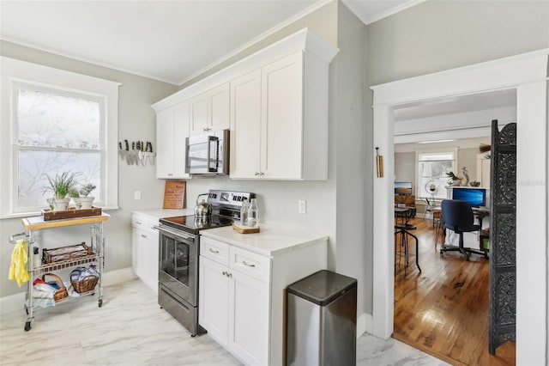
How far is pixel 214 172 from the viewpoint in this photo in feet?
8.94

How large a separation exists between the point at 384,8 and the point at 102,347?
12.2ft

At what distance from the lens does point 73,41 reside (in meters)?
2.88

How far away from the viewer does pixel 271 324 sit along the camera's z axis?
1753 mm

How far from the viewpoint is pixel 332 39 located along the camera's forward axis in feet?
7.13

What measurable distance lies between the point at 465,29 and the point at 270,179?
5.98 ft

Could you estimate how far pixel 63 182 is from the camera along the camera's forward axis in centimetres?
317

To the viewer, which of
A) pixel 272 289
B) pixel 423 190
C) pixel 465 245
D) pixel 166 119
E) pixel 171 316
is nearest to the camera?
pixel 272 289

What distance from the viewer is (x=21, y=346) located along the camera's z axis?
2240 millimetres

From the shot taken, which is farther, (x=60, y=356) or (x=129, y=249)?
(x=129, y=249)

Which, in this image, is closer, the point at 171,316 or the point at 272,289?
the point at 272,289

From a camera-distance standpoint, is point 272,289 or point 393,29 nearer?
point 272,289

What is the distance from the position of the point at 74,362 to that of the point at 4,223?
181cm

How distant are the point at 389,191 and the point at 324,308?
1248 mm

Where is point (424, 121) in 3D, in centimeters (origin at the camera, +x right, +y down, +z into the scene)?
(308, -126, 552)

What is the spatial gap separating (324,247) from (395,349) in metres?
1.05

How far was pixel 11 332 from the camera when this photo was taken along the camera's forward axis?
7.98 feet

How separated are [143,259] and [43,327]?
1061mm

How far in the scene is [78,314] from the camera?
9.05 ft

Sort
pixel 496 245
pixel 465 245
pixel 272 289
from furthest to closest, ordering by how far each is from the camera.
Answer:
1. pixel 465 245
2. pixel 496 245
3. pixel 272 289

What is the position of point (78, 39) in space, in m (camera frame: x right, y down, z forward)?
(-2.06, -1.51, 2.82)

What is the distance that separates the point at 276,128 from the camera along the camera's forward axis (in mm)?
2160

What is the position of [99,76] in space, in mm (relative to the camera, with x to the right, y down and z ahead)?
(-2229, -1346, 3408)
